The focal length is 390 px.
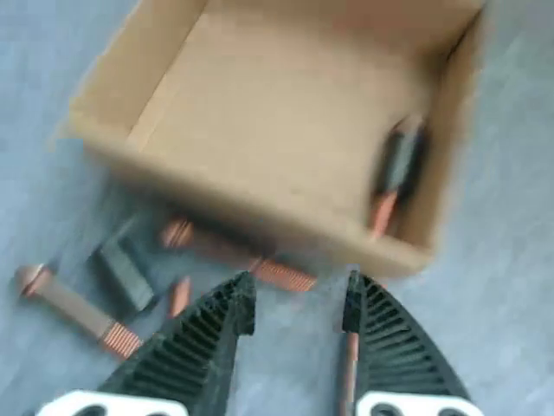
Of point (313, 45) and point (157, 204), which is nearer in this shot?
point (157, 204)

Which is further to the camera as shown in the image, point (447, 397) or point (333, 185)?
point (333, 185)

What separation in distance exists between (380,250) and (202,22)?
17.0 cm

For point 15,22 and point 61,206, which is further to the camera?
point 15,22

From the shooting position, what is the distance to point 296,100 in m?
0.219

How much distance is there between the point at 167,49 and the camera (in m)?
0.206

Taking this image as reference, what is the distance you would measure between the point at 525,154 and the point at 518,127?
0.056 ft

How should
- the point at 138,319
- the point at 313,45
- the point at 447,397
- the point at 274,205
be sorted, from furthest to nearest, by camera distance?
the point at 313,45 > the point at 138,319 > the point at 274,205 > the point at 447,397

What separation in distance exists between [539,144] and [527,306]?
0.306 ft

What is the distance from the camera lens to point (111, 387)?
77 millimetres

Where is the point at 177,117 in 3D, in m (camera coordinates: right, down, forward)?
(-0.059, -0.049, 0.209)

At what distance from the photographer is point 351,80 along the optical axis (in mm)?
225

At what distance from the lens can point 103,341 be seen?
0.578 feet

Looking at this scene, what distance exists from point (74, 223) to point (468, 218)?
0.657 feet

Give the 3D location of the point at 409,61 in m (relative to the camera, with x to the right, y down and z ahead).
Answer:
(0.072, -0.087, 0.232)

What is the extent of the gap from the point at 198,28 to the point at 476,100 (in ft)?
0.549

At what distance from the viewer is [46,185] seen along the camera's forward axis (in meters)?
0.195

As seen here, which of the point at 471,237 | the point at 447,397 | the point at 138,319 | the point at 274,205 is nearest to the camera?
the point at 447,397

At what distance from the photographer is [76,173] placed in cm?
19.8

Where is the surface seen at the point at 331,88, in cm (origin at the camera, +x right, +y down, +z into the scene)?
(2.6, -6.8, 22.3)

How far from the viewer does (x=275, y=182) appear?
203 mm

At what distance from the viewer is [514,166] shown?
21.8cm

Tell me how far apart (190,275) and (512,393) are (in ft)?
0.531
